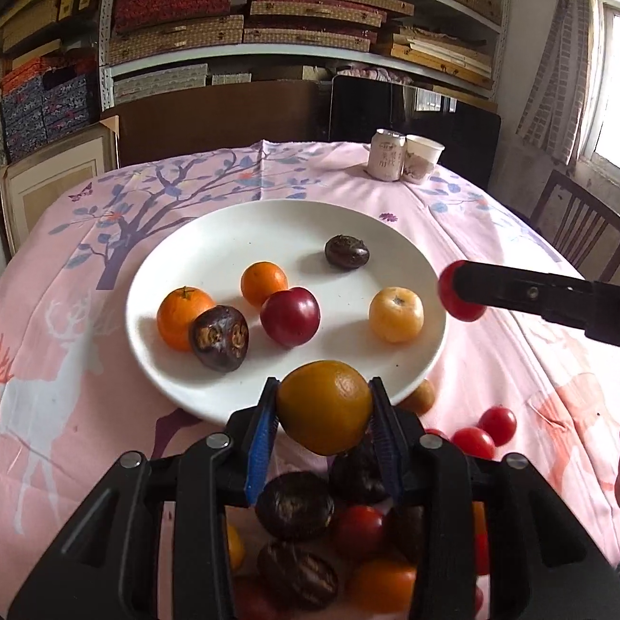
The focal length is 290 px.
<question>For a two-finger grasp, how wide is the yellow fruit seen at [395, 315]?</question>
<answer>4.1 cm</answer>
<question>How far off is the drink can from whoever took this picture?</question>
<answer>45.4 cm</answer>
<question>Of the yellow-orange fruit seen at [325, 406] and the white plate, which is a longer way from the camera?</question>
<answer>the white plate</answer>
<question>Tell me the width of the yellow-orange fruit seen at [325, 406] in the real world.</question>
<answer>3.5 cm</answer>
<question>Which one is more distant from the lens: the red plum or the tomato?</question>
<answer>the red plum</answer>
<question>Estimate the true distance between the drink can seen at [386, 155] and the white plate seen at [194, 267].</question>
<answer>38.5 cm</answer>
